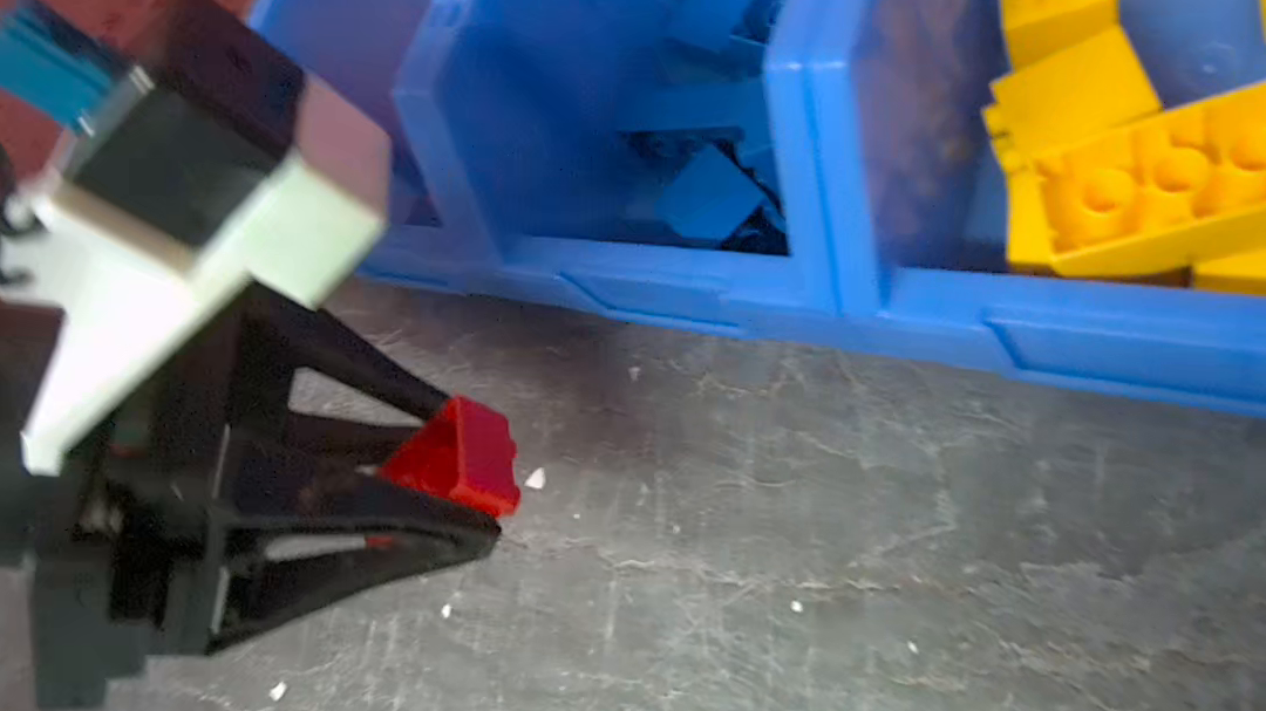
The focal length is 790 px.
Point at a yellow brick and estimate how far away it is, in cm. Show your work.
Position in the image: (1211, 180)
Edges: (1156, 116), (1201, 262)
Size in the image = √((1201 - 1156)² + (262 - 116)²) = 153 px
Actual size ≈ 3.6 cm
Depth = focal length × actual size / size in the image = 790 × 3.6 / 153 = 18.6 cm
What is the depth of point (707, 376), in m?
0.310
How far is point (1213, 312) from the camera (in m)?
0.178
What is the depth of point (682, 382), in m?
0.314
